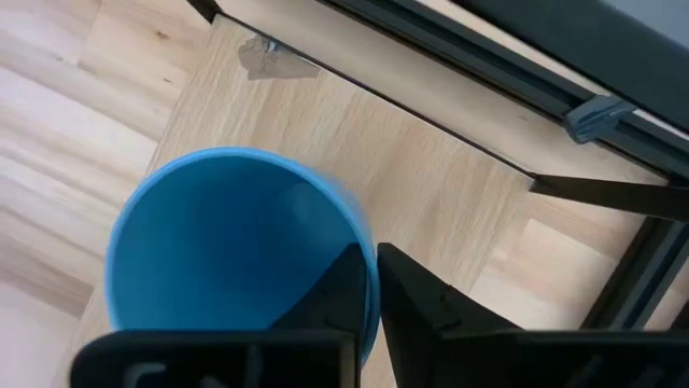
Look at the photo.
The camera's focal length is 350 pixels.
Query: Could you estimate how far pixel <369, 120> is from the camera, in millimetres? Digits only.
Result: 194
Query: Along the viewing direction, how far away is pixel <507, 236>, in millimetres? Digits only.
Result: 238
Query: Is distance camera to pixel <559, 169> smaller than 100 millimeters? Return a boolean.
Result: False
Query: Tell me the distance between the camera and pixel <470, 77>. I need it in millimetres. Digits only.
Result: 225
